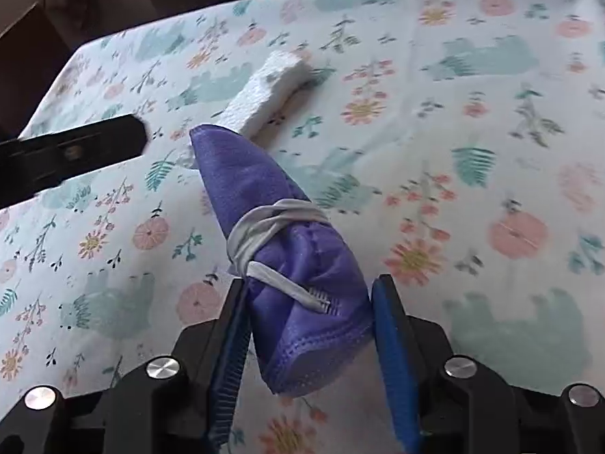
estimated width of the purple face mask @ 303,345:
3.2 centimeters
